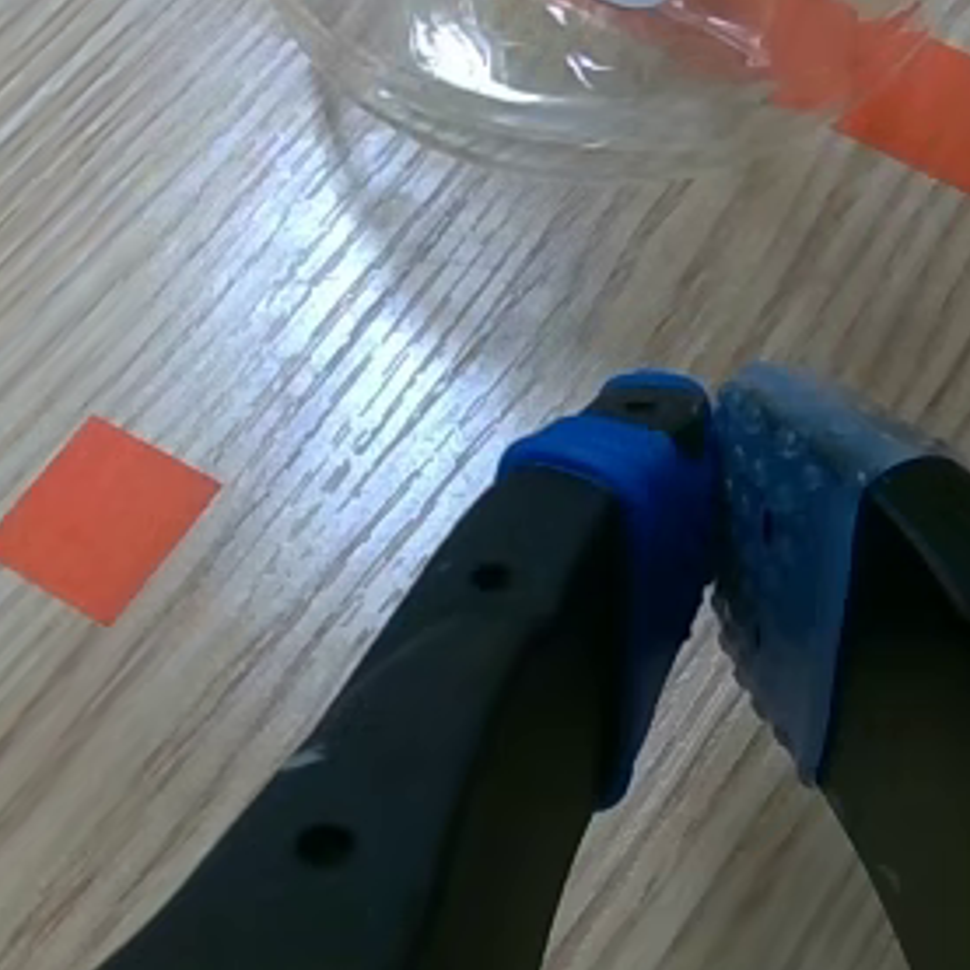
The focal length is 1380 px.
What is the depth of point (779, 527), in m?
0.111
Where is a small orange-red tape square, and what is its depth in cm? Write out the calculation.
Pixel: (106, 513)
Edge pixels: (46, 587), (153, 449)
Apparent size = sqrt((153 - 46)**2 + (587 - 449)**2) = 175 px
True size ~ 1.9 cm
Distance from the camera = focal length * true size / apparent size = 1380 * 1.9 / 175 = 15.0 cm
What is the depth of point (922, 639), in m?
0.094
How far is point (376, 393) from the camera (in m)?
0.162
